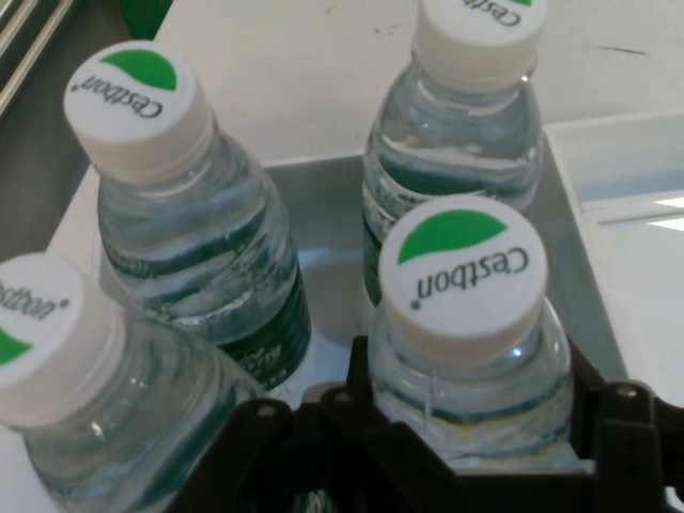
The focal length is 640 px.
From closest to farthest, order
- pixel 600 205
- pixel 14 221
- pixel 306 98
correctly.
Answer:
pixel 600 205, pixel 306 98, pixel 14 221

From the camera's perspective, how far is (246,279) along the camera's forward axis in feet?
0.652

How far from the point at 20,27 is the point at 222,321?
39.8 centimetres

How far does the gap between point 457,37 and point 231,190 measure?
0.235 ft

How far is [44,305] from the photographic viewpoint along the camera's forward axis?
12.1 centimetres

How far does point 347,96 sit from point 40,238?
0.441m

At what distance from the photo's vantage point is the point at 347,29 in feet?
1.409

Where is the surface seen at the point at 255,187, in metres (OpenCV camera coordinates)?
(-0.025, -0.020, 0.190)

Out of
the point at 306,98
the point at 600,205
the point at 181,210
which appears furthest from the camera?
the point at 306,98

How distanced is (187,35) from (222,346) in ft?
0.940

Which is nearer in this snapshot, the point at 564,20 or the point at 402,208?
the point at 402,208

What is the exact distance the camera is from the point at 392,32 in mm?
425

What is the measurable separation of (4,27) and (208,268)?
0.398m

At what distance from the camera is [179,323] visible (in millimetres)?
205

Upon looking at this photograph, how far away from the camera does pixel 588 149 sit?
29.6cm

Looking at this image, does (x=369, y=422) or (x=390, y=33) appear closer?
(x=369, y=422)

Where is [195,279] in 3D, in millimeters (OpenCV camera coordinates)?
(-44, 7, 191)

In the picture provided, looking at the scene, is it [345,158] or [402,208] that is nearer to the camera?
[402,208]

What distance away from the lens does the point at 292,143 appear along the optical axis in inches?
15.18

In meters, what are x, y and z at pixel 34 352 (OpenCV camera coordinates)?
(-0.055, 0.017, 0.116)

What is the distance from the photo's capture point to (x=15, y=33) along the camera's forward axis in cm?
48.4

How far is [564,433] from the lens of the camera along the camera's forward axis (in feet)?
0.512

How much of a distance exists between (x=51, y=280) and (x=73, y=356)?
0.016 meters
